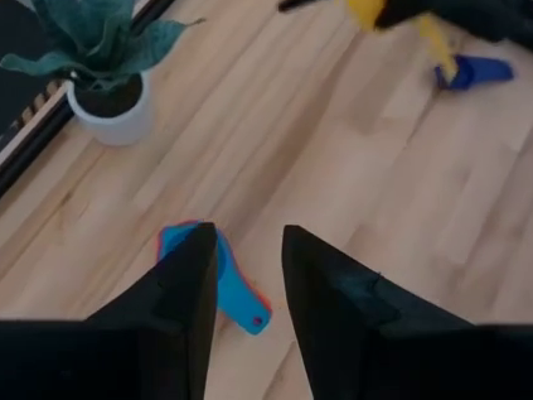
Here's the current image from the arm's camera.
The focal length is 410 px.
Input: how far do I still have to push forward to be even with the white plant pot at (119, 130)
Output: 14.7 inches
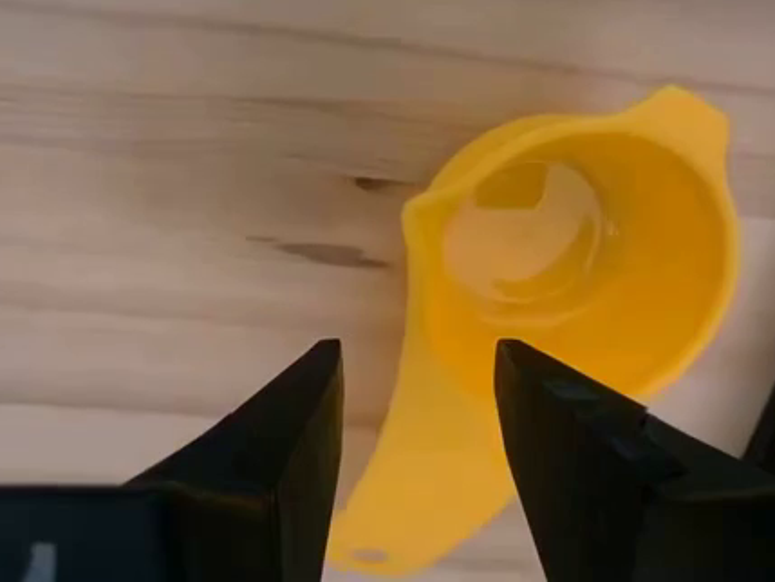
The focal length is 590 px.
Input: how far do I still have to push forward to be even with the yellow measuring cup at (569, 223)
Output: 1.8 inches
